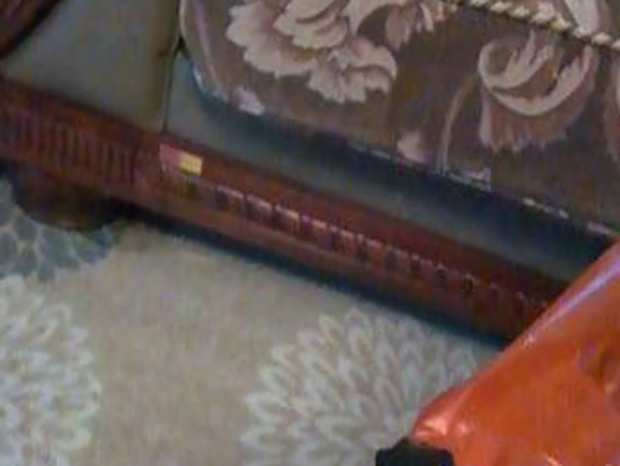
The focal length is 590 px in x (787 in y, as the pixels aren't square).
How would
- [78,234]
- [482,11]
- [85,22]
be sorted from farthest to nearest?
[78,234], [85,22], [482,11]

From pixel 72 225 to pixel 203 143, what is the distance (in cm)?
23.2

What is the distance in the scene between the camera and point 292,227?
2.729 feet

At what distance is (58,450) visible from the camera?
0.661m

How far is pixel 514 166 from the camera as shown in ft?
2.204

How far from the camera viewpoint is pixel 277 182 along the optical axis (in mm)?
820

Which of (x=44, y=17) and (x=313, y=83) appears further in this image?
(x=44, y=17)

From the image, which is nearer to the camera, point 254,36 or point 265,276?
point 254,36

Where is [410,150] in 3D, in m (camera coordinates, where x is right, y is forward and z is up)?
(0.120, 0.684, 0.073)

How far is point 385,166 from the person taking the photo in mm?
792

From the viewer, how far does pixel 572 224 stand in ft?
2.273

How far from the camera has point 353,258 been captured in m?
0.840

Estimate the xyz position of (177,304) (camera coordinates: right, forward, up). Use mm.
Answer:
(-181, 839, -75)

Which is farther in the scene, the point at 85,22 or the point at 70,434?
the point at 85,22

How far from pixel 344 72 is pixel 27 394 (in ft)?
1.481

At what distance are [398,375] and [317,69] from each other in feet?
1.169

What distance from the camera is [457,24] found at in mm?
641

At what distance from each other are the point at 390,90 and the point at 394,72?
1.6 cm

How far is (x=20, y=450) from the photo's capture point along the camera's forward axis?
65.3 cm

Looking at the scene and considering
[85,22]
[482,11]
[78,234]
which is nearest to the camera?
[482,11]

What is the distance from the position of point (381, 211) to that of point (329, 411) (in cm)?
22.1

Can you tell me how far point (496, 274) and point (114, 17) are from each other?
1.863ft

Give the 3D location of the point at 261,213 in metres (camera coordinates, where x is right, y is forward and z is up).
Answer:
(-0.064, 0.829, 0.020)
